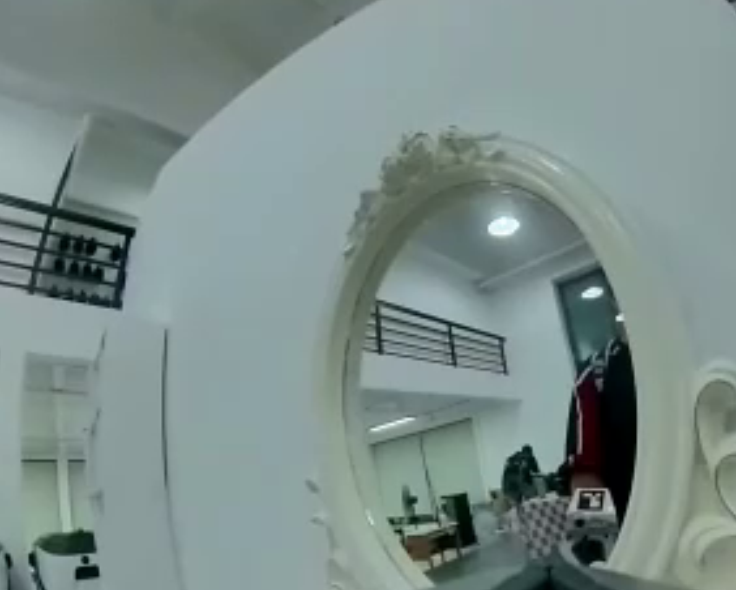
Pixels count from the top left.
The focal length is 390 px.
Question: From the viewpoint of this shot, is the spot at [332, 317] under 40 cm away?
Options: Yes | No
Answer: No

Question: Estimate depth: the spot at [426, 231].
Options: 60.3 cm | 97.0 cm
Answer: 60.3 cm

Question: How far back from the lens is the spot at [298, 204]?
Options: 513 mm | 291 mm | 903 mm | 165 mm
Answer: 903 mm

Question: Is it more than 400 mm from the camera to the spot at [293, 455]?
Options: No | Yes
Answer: Yes

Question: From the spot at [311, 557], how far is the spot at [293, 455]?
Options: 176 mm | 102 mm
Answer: 176 mm

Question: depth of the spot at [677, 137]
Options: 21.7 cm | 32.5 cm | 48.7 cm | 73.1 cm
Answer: 32.5 cm

